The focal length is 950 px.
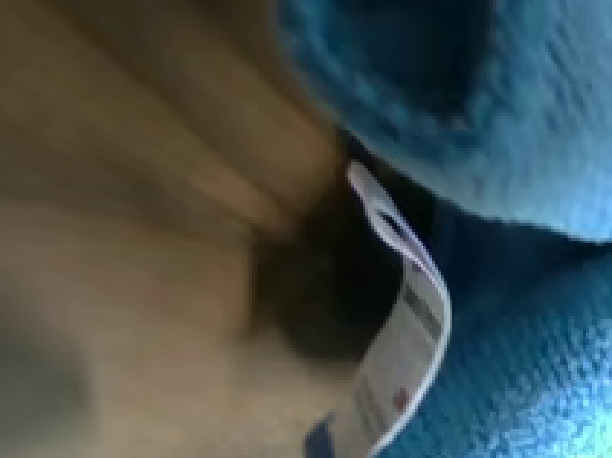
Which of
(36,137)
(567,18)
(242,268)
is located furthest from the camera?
(242,268)

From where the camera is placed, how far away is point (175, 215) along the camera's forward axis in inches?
4.45

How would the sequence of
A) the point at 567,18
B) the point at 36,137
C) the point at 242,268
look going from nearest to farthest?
the point at 567,18 < the point at 36,137 < the point at 242,268

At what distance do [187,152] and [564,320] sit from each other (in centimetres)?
5.0

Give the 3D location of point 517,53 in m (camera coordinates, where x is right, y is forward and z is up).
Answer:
(0.017, 0.073, 0.014)

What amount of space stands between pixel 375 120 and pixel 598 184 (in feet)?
0.112

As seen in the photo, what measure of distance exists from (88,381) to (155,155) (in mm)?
30

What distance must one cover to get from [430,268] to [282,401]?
0.052 meters

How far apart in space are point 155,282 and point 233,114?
0.022 metres

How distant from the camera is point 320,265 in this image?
5.33 inches

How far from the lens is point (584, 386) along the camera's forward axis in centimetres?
11.5

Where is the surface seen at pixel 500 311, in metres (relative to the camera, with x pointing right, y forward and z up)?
(0.026, 0.123, -0.011)

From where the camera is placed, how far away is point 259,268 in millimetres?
127

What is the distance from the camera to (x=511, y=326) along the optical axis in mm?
120

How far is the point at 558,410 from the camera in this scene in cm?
11.3

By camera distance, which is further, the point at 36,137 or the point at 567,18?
the point at 36,137

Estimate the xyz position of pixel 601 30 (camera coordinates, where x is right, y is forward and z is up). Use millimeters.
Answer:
(27, 83, 18)

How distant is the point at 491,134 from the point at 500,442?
5.0 cm

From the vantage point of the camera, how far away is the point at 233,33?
0.344ft

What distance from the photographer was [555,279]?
12.4 cm

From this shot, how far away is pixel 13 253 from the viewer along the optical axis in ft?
0.335

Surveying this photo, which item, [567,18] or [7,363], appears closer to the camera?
[567,18]
